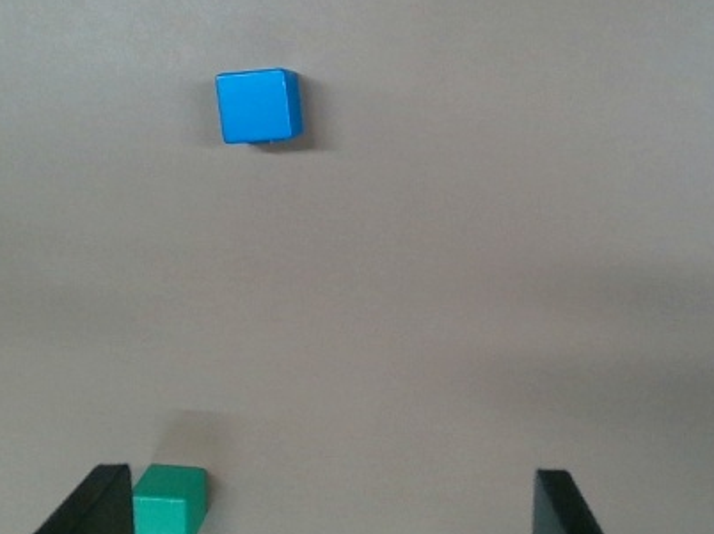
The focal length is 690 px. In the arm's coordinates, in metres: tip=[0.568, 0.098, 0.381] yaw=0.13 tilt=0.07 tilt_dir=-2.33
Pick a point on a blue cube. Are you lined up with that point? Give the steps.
Blue cube: pixel (261, 109)
Going straight down, the gripper lands at: (395, 233)
Offset right in the image ~ -0.090 m
Offset up in the image ~ 0.097 m
Image right, in the arm's axes = (cos(yaw), sin(yaw)) = (cos(0.13), sin(0.13)) = (0.992, 0.130)
Image up, in the arm's axes = (-sin(yaw), cos(yaw)) = (-0.130, 0.992)
Move = offset right * image right + offset up * image up = -0.090 * (0.992, 0.130) + 0.097 * (-0.130, 0.992) = (-0.102, 0.085) m
Goal = tip + move = (0.568, 0.098) + (-0.102, 0.085) = (0.466, 0.183) m
Length of the move = sqrt((-0.102)**2 + 0.085**2) = 0.133 m
Lined up (within 0.02 m)? 0.133 >= 0.02, so no
